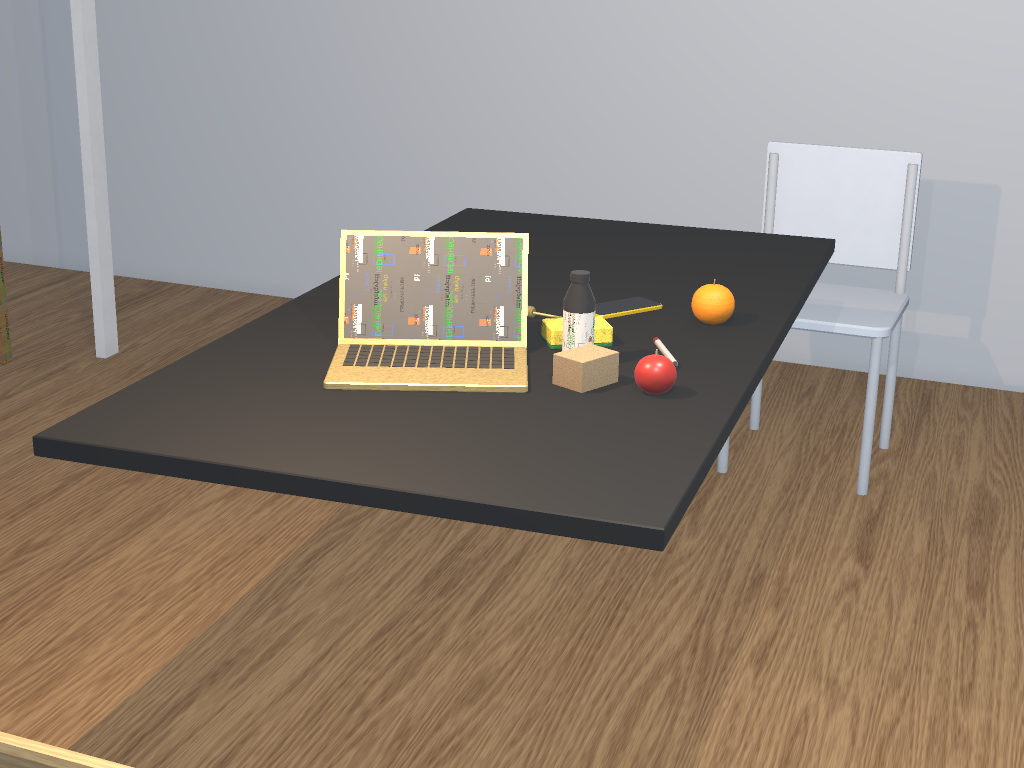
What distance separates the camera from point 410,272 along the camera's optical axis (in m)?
2.363

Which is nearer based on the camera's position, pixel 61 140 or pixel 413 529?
pixel 413 529

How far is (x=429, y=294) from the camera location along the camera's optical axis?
2.361 metres

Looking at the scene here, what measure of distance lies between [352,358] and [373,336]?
0.089 m

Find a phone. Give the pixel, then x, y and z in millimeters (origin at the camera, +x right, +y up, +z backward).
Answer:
(625,307), at (203, 137, -2614)

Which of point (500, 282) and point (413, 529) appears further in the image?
point (413, 529)

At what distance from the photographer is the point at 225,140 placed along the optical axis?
559.5 centimetres

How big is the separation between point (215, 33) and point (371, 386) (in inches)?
144.73

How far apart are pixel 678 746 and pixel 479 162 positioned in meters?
2.944

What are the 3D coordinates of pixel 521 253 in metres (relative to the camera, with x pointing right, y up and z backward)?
(0.015, 0.211, -2.366)

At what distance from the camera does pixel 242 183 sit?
18.439ft

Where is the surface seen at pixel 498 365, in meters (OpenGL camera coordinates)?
(-0.021, 0.029, -2.256)

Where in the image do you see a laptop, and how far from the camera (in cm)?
[432,312], 235.9 cm

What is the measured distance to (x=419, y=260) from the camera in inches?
93.08

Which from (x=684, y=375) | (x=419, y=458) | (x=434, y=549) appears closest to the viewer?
(x=419, y=458)

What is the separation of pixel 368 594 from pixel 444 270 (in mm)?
1135

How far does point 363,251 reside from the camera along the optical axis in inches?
93.10

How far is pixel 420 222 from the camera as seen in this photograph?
17.646 feet

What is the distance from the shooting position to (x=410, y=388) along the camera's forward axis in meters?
2.167
